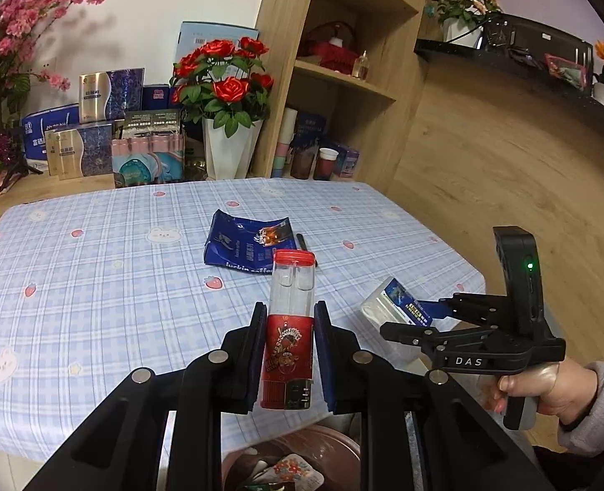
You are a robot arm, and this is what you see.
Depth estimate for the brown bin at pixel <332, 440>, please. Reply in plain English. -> From the viewpoint of this photo, the brown bin at pixel <332, 440> is 35.1cm away.
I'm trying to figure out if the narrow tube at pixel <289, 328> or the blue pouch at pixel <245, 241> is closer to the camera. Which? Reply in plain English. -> In the depth comparison of the narrow tube at pixel <289, 328> and the blue pouch at pixel <245, 241>, the closer one is the narrow tube.
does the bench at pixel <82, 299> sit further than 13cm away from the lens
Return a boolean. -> True
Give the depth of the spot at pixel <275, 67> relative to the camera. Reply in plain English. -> Measured from the camera, the spot at pixel <275, 67> is 59.3cm away.
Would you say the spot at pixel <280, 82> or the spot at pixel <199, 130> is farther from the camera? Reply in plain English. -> In this photo, of the spot at pixel <280, 82> and the spot at pixel <199, 130>, the more distant one is the spot at pixel <199, 130>.
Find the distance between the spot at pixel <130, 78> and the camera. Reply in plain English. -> The spot at pixel <130, 78> lies at roughly 50.4cm from the camera.
